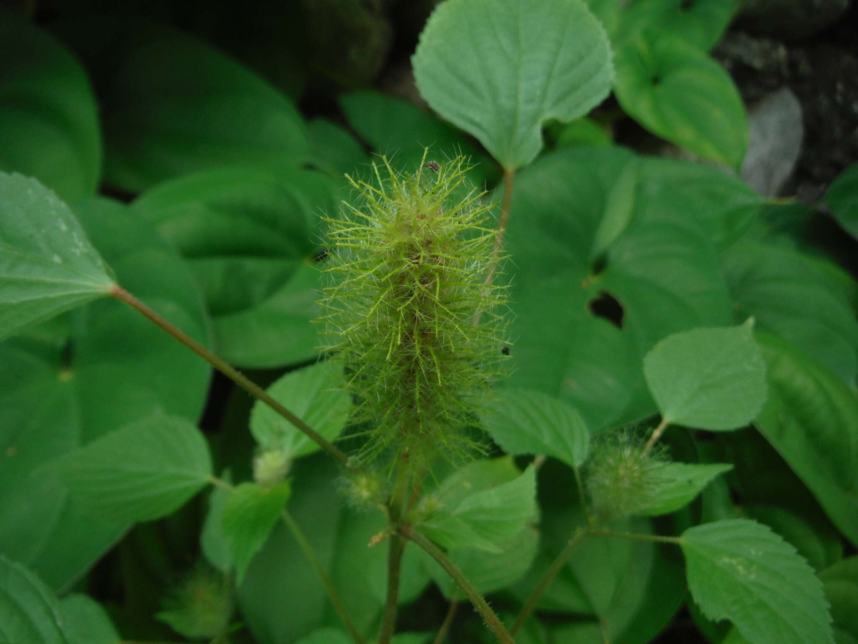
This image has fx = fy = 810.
Estimate how far the serrated leaf located at (140,469) lies from the green leaf located at (624,273) in the physical scene. Measure in inches. A rough figure will do. Tell me briefly. -> About 4 inches.
Estimate how far point (64,332) lies from point (170,433) in the physical scene. Measure in inches. A rough figure will do. Tell me briefly. -> About 2 inches.
Estimate how far point (39,109) lies from point (50,396) in the physical scene. Measure in inches. A rough figure will do. Tell me briefly. -> About 3 inches.
camera to the serrated leaf located at (140,469) longer than camera to the green leaf located at (624,273)? Write 1 for yes and 0 for no. -> 0
Given 9 inches, is point (50,396) nearer the camera than that? Write 1 for yes and 0 for no. -> 1
